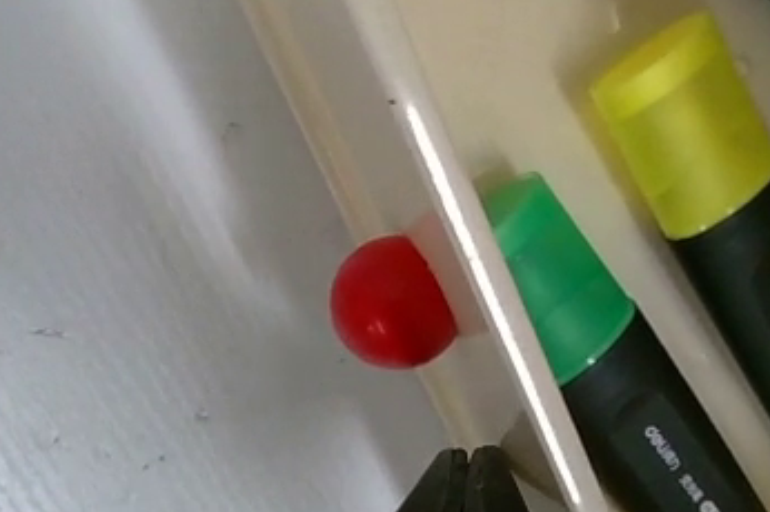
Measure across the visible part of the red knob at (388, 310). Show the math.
Real span ≈ 1.8 cm
Opposite edges: (358, 249), (415, 363)
Span in pixels = √((415 − 358)² + (363 − 249)²) = 127 px
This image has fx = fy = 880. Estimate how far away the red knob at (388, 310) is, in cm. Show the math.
Distance = focal length × real span ÷ span in pixels = 880 × 1.8 ÷ 127 = 12.5 cm
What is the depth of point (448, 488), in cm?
12.0
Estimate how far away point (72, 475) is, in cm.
15.2
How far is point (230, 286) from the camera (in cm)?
15.3
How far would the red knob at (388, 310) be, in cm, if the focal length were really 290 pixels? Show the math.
Distance = focal length × real span ÷ span in pixels = 290 × 1.8 ÷ 127 = 4.1 cm
